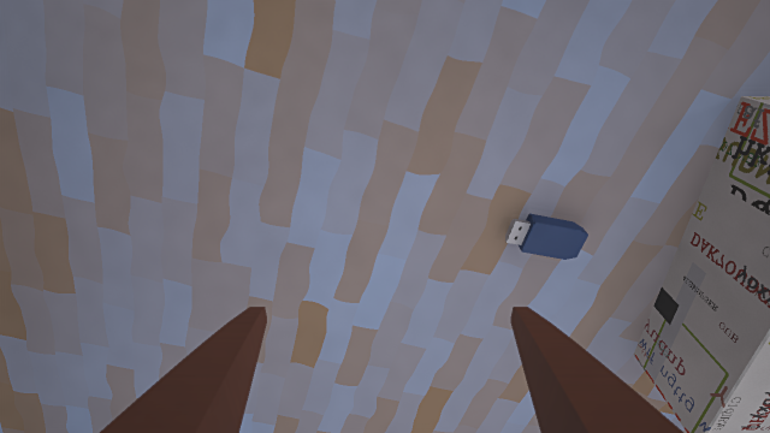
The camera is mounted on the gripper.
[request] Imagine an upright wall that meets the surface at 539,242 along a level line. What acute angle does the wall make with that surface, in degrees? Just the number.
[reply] 90
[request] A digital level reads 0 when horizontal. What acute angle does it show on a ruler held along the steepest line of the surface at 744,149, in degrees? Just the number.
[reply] 90
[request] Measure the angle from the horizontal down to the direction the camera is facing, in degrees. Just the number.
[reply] 61
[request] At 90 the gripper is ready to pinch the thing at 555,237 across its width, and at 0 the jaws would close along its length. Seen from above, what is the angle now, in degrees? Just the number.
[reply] 11
